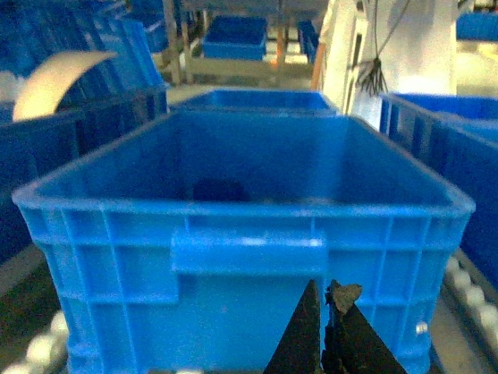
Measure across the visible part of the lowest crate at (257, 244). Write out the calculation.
Actual size ≈ 29.3 cm
Edge pixels: (41, 247), (458, 243)
Apparent size = sqrt((458 - 41)^2 + (247 - 243)^2) = 417 px
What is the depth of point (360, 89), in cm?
125.0
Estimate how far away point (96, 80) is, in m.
0.686
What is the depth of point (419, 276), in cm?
27.2
